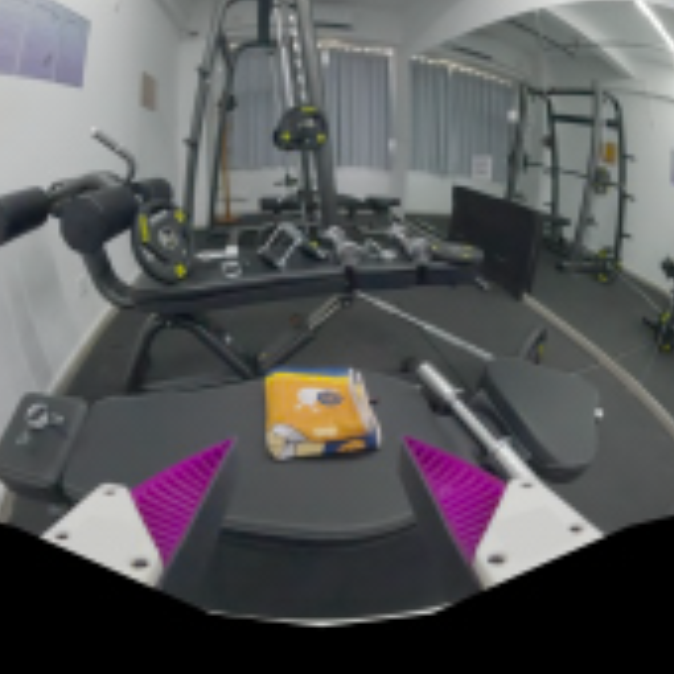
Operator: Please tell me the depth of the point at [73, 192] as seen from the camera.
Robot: 76.7 cm.
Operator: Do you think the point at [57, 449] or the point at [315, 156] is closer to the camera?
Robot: The point at [57, 449].
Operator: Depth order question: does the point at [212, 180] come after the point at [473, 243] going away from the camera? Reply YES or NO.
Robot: YES.
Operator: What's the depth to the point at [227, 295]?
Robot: 95.8 cm.
